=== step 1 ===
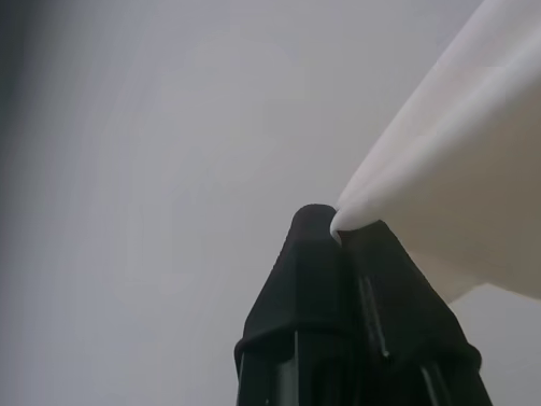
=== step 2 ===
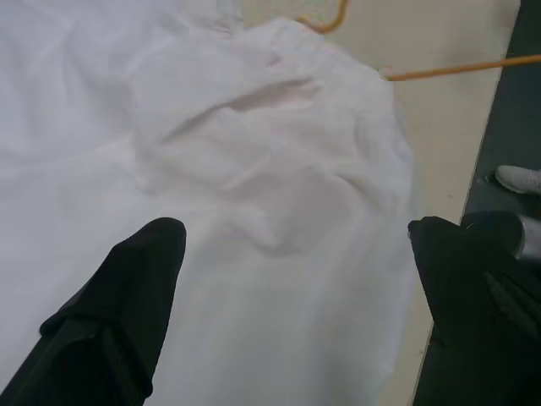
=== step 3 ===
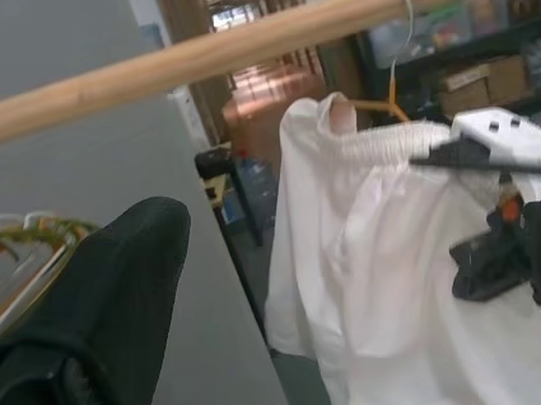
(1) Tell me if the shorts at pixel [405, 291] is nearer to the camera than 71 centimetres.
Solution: Yes
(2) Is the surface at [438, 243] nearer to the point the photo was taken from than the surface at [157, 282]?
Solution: No
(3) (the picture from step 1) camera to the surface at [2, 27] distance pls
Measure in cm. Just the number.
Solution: 96.0
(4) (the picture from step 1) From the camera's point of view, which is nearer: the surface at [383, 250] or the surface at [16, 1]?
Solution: surface at [383, 250]
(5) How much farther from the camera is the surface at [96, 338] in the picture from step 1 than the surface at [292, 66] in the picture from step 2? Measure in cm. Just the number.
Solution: 57.3
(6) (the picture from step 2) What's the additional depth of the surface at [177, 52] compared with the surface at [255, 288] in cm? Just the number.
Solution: 9.7
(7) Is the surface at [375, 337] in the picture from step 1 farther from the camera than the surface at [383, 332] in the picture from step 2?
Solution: No
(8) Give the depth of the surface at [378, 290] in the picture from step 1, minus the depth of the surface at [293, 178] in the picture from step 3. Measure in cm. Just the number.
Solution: -39.7
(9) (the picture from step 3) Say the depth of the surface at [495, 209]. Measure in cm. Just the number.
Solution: 26.1
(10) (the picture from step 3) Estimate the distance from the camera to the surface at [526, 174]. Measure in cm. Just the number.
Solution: 22.9
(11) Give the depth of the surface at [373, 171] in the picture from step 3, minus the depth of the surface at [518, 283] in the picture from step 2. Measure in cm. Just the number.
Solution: 32.5
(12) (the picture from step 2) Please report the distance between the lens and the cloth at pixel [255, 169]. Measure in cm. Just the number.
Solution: 20.5
